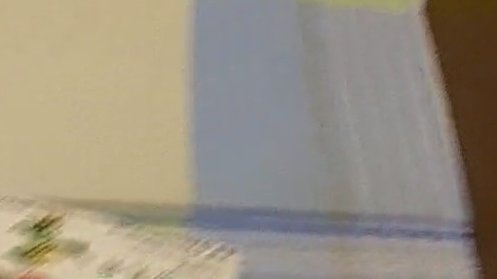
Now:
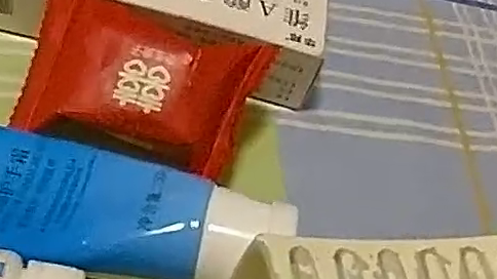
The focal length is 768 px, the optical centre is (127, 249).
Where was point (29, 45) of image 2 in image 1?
out of view
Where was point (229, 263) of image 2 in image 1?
out of view
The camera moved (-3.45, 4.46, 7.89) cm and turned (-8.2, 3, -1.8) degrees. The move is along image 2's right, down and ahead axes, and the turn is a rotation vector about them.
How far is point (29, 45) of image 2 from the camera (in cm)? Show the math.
In image 1: out of view, so can't triangulate
Depth ≈ 23.5 cm
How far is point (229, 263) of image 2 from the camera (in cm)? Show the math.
In image 1: out of view, so can't triangulate
Depth ≈ 18.1 cm
